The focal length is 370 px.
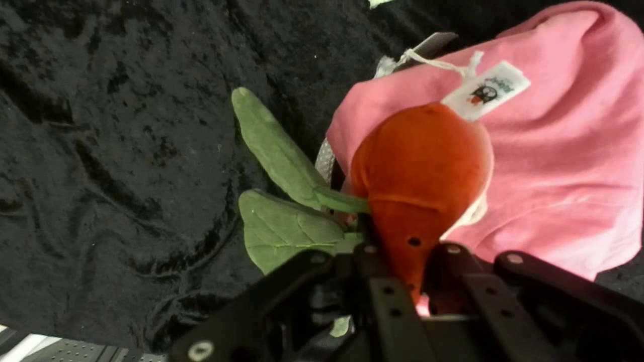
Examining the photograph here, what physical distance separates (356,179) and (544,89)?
0.370 feet

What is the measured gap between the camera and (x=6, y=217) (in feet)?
1.122

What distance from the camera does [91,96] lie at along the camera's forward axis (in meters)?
0.282

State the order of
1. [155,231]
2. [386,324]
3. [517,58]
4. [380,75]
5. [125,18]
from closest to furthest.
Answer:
[386,324]
[517,58]
[380,75]
[125,18]
[155,231]

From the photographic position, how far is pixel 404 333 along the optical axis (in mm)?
79

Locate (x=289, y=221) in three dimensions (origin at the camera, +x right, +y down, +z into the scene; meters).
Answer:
(-0.017, 0.019, 0.179)

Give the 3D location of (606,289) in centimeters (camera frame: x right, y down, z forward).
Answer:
(8.2, 3.1, 10.7)

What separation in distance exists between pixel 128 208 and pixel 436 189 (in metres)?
0.273

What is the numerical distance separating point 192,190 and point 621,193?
28.1cm

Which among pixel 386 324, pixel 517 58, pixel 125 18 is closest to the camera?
pixel 386 324

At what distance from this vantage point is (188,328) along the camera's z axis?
33.8cm

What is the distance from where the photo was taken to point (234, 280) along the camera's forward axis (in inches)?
12.91

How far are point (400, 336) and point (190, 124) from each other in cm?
24.4

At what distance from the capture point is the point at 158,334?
345 mm

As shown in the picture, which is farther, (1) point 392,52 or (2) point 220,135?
(2) point 220,135

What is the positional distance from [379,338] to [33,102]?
0.335 meters

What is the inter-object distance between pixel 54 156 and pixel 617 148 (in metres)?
0.392

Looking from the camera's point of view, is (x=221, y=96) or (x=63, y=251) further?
(x=63, y=251)

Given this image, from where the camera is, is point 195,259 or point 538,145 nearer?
point 538,145

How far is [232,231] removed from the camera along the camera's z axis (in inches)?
12.10

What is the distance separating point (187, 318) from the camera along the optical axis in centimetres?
34.1

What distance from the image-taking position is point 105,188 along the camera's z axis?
31.2cm

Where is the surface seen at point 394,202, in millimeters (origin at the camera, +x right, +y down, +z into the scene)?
(29, 8, 151)
